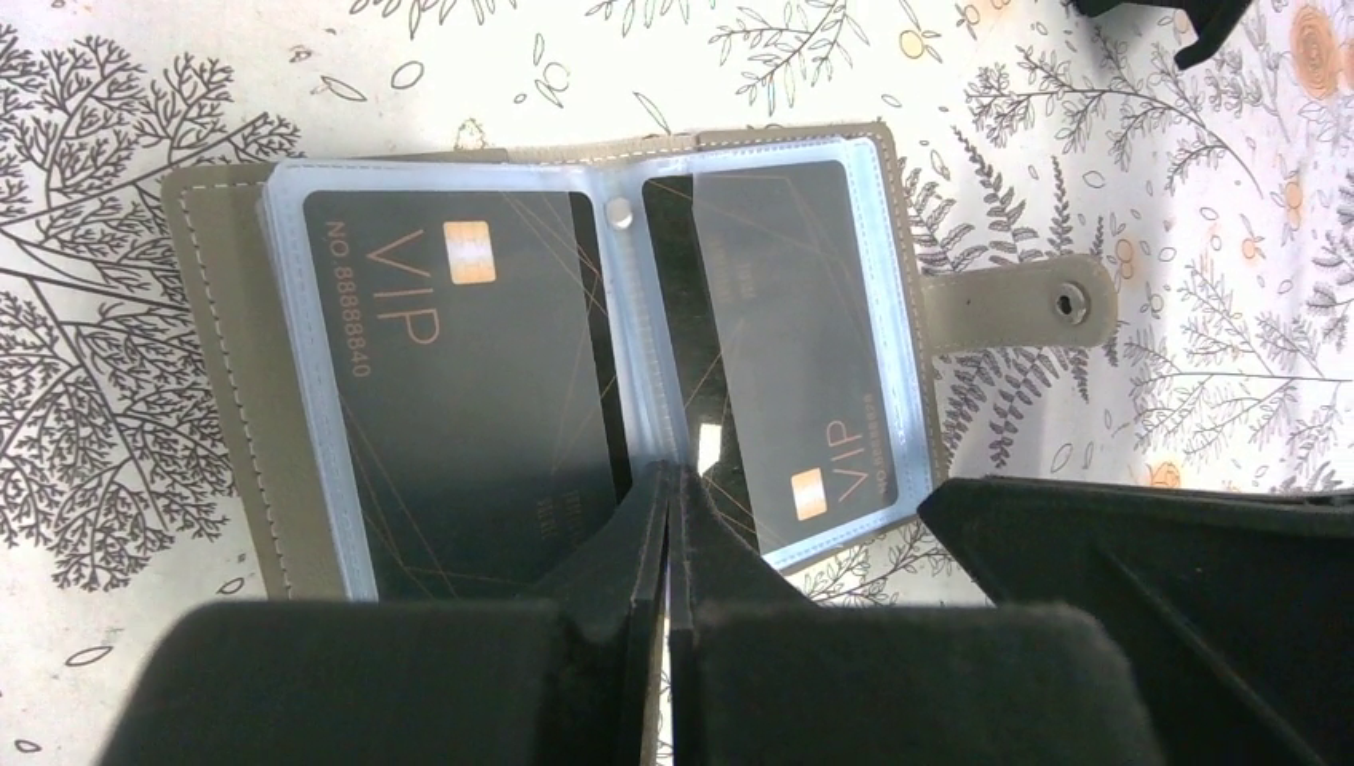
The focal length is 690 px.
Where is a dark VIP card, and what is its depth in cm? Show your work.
Pixel: (459, 272)
Edge pixels: (343, 403), (613, 364)
Apparent size = √((613 − 343)² + (403 − 364)²) = 273 px
True size ≈ 5.0 cm
Depth = focal length × true size ÷ apparent size = 690 × 5.0 ÷ 273 = 12.6 cm
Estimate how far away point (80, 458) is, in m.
0.110
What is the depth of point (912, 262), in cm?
17.5
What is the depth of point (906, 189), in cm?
18.7
